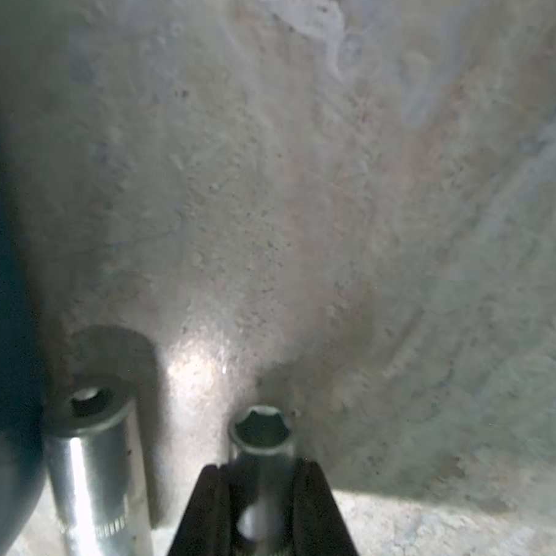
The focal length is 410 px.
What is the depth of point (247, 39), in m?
0.073
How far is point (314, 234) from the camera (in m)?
0.081
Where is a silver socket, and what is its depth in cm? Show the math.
Location: (92, 419)
Opposite edges: (54, 500), (145, 487)
Size in the image = √((145 − 54)² + (500 − 487)²) = 92 px
True size ≈ 1.9 cm
Depth = focal length × true size ÷ size in the image = 410 × 1.9 ÷ 92 = 8.5 cm
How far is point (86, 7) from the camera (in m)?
0.075
